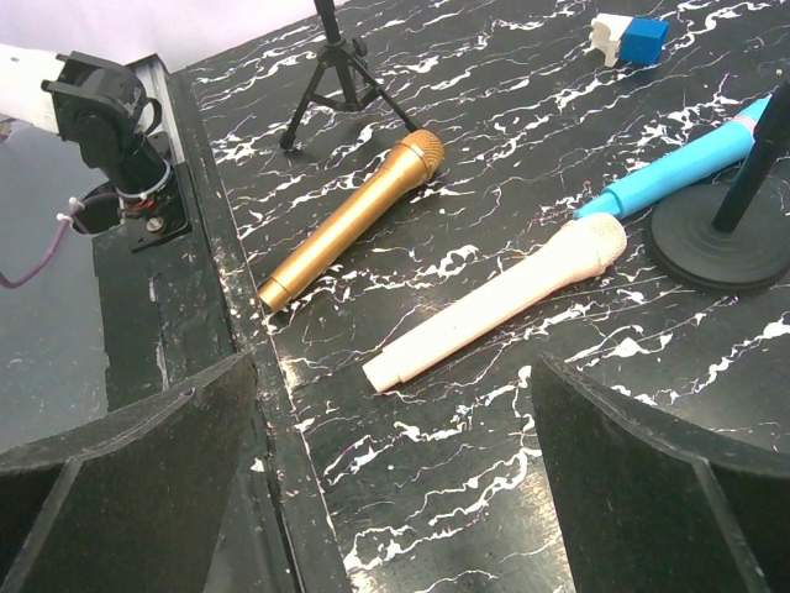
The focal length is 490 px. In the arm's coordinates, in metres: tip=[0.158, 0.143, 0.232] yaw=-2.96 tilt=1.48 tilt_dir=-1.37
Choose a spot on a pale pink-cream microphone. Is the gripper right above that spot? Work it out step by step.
Pale pink-cream microphone: pixel (588, 243)
Spot straight below the gripper: (450, 514)
Gap right in the picture ≈ 0.122 m
Gap up in the picture ≈ 0.183 m
Picture right, in the arm's axes = (cos(yaw), sin(yaw)) = (cos(-2.96), sin(-2.96)) = (-0.984, -0.181)
Picture up, in the arm's axes = (-sin(yaw), cos(yaw)) = (0.181, -0.984)
Move = gap right × picture right + gap up × picture up = 0.122 × (-0.984, -0.181) + 0.183 × (0.181, -0.984) = (-0.087, -0.202) m
New position = tip + move = (0.158, 0.143) + (-0.087, -0.202) = (0.071, -0.059) m
Length of the move = √((-0.087)² + (-0.202)²) = 0.220 m
Lined up (within 0.02 m)? 0.220 ≥ 0.02, so no
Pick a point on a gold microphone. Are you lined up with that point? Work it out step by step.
Gold microphone: pixel (412, 161)
Spot straight below the gripper: (450, 514)
Gap right in the picture ≈ -0.013 m
Gap up in the picture ≈ 0.310 m
Picture right, in the arm's axes = (cos(yaw), sin(yaw)) = (cos(-2.96), sin(-2.96)) = (-0.984, -0.181)
Picture up, in the arm's axes = (-sin(yaw), cos(yaw)) = (0.181, -0.984)
Move = gap right × picture right + gap up × picture up = -0.013 × (-0.984, -0.181) + 0.310 × (0.181, -0.984) = (0.069, -0.303) m
New position = tip + move = (0.158, 0.143) + (0.069, -0.303) = (0.227, -0.160) m
Length of the move = √(0.069² + (-0.303)²) = 0.311 m
Lined up (within 0.02 m)? 0.311 ≥ 0.02, so no
